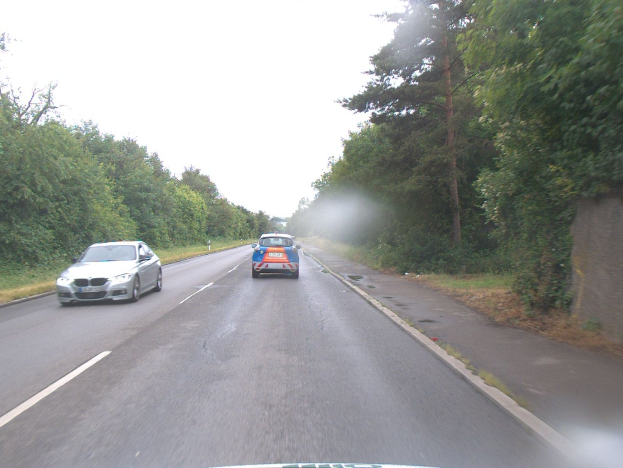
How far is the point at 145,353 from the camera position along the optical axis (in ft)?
26.4

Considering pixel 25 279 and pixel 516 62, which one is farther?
pixel 25 279

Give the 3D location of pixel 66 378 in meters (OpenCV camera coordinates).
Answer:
(-2.61, 1.47, 6.66)

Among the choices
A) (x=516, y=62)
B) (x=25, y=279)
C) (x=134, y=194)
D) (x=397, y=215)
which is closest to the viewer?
(x=516, y=62)

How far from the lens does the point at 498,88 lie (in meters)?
10.1

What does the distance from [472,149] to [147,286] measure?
13.3 m

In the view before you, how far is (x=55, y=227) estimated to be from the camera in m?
28.8

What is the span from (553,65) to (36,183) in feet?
80.6

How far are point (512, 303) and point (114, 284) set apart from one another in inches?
355

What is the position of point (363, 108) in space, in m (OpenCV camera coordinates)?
(1.71, -3.95, 20.79)

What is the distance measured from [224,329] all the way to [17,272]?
16027mm

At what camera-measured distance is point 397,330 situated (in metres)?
10.2

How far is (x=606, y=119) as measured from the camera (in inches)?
312

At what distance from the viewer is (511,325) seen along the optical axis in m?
10.1

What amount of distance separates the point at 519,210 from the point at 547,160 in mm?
1324

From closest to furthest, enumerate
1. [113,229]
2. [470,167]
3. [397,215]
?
[470,167], [397,215], [113,229]

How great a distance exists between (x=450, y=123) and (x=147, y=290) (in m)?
10.5

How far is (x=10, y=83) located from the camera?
3508cm

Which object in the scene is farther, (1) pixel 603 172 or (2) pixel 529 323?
(2) pixel 529 323

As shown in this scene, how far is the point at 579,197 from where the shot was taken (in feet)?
29.5

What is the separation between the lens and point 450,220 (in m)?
22.0

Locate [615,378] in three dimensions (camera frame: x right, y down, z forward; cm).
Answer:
(304, 138, 637)

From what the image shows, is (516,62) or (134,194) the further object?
(134,194)
